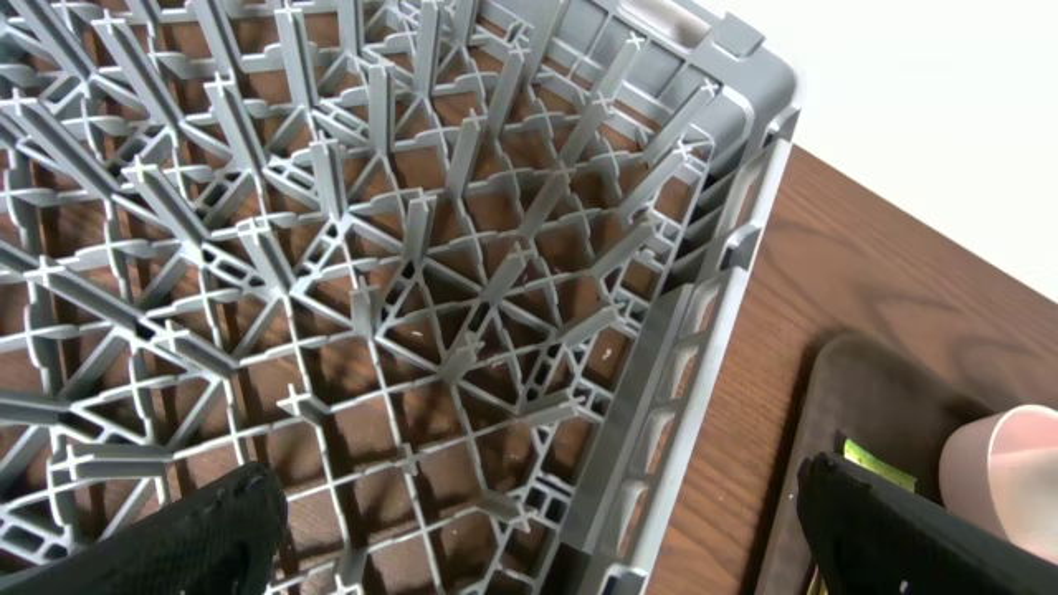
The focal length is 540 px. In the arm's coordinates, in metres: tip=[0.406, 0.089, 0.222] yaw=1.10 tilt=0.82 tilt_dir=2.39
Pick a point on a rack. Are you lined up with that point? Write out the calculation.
Rack: at (414, 248)
Where the gripper would land if lowered straight down: (416, 478)
Error right in the image: about -0.013 m
Error up in the image: about 0.124 m
Image right, in the arm's axes = (cos(yaw), sin(yaw)) = (cos(1.10), sin(1.10)) = (0.454, 0.891)
Image up, in the arm's axes = (-sin(yaw), cos(yaw)) = (-0.891, 0.454)
Move = error right * image right + error up * image up = -0.013 * (0.454, 0.891) + 0.124 * (-0.891, 0.454) = (-0.116, 0.045) m
New position = tip + move = (0.406, 0.089) + (-0.116, 0.045) = (0.290, 0.134) m
Distance to move = sqrt((-0.116)^2 + 0.045^2) = 0.124 m
Lined up (within 0.02 m)? 0.124 >= 0.02, so no
